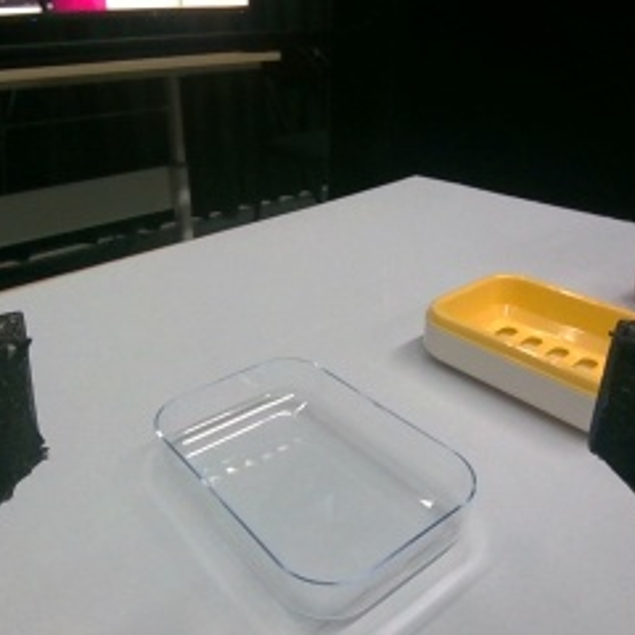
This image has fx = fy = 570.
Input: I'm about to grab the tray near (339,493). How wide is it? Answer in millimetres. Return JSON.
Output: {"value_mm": 100}
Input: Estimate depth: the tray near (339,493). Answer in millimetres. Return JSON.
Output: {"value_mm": 266}
